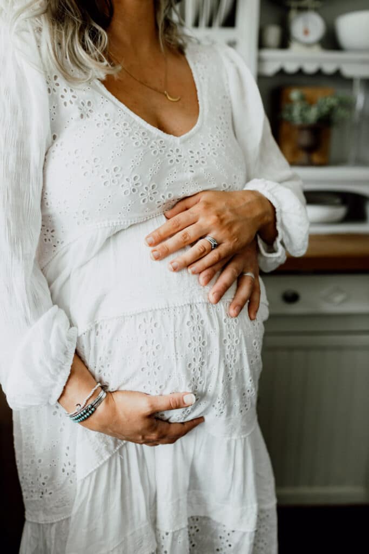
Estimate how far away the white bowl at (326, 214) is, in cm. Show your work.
Endpoints: (307, 212), (346, 212)
Actual size: about 12.9 cm
Apparent size = 346 - 307 = 39 px
Focal length: about 500 px
Depth = focal length * actual size / apparent size = 500 * 12.9 / 39 = 165.4 cm
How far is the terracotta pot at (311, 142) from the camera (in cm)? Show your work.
Endpoints: (311, 125), (308, 165)
Actual size: about 14.2 cm
Apparent size = sqrt((311 - 308)^2 + (165 - 125)^2) = 40 px
Depth = focal length * actual size / apparent size = 500 * 14.2 / 40 = 177.5 cm
